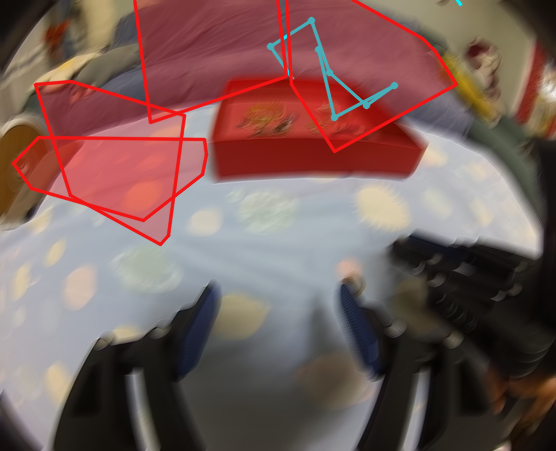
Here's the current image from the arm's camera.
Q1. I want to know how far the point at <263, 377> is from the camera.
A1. about 11.3 centimetres

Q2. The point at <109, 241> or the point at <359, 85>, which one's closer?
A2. the point at <109, 241>

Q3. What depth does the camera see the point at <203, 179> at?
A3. about 21.0 centimetres

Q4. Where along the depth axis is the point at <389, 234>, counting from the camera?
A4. about 18.5 centimetres

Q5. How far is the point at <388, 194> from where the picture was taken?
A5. about 21.6 centimetres

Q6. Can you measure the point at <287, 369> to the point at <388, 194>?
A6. about 20.1 centimetres

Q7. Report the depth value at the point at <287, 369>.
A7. about 11.6 centimetres

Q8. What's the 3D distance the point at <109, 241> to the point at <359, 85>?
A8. about 89.7 centimetres

